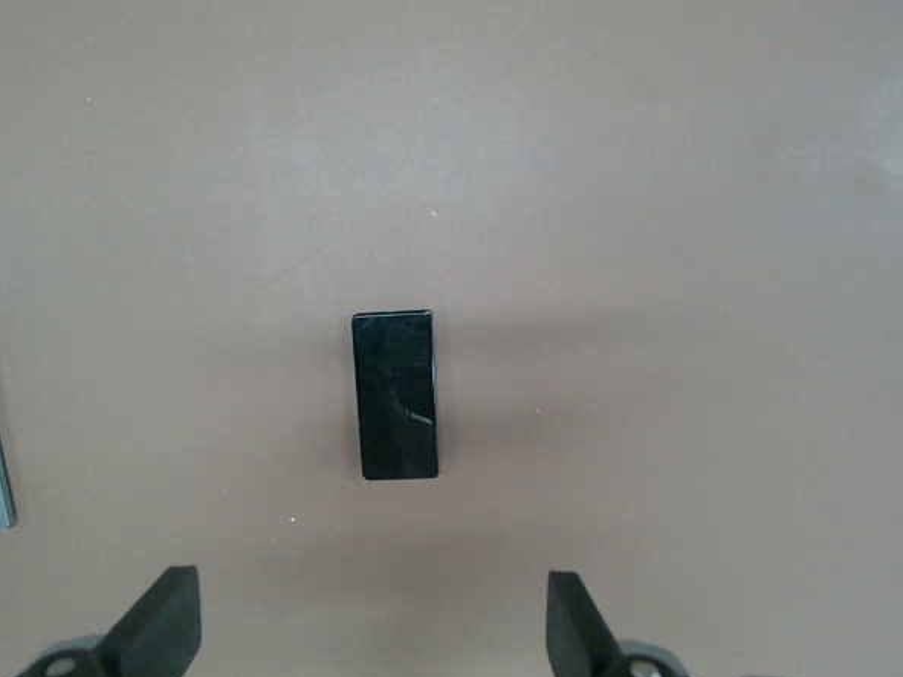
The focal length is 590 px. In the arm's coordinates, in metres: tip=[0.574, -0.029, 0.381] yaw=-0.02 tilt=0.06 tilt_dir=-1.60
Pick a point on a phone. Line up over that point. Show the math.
Phone: at (391, 343)
Going straight down, the gripper lands at: (401, 361)
Offset right in the image ≈ -0.008 m
Offset up in the image ≈ 0.017 m
Image right, in the arm's axes = (cos(yaw), sin(yaw)) = (cos(-0.02), sin(-0.02)) = (1.000, -0.020)
Image up, in the arm's axes = (-sin(yaw), cos(yaw)) = (0.020, 1.000)
Move = offset right × image right + offset up × image up = -0.008 × (1.000, -0.020) + 0.017 × (0.020, 1.000) = (-0.008, 0.017) m
Target = tip + move = (0.574, -0.029) + (-0.008, 0.017) = (0.566, -0.012) m
Length of the move = √((-0.008)² + 0.017²) = 0.019 m
Lined up to begin with (within 0.02 m)? 0.019 < 0.02, so yes
